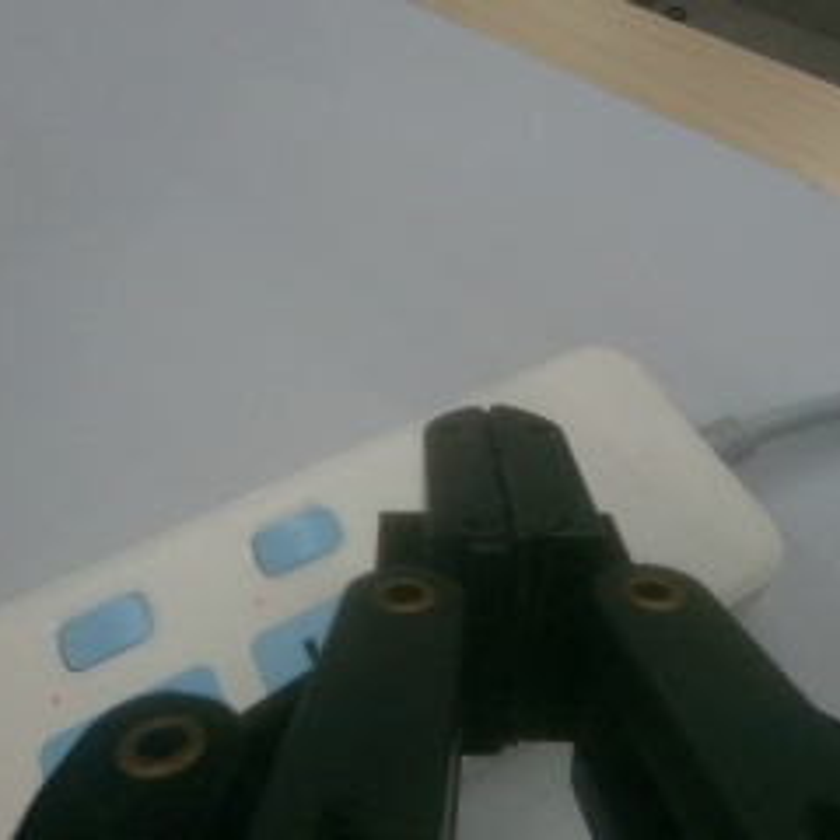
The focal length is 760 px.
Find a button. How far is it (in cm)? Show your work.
Position in the image: (299, 537)
Edge pixels: (256, 559), (337, 518)
Apparent size = sqrt((337 - 256)**2 + (559 - 518)**2) = 91 px
Physical size ~ 1.9 cm
Distance from the camera = focal length * physical size / apparent size = 760 * 1.9 / 91 = 15.9 cm
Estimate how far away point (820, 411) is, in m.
0.20
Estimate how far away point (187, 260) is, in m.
0.25
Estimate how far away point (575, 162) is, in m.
0.27
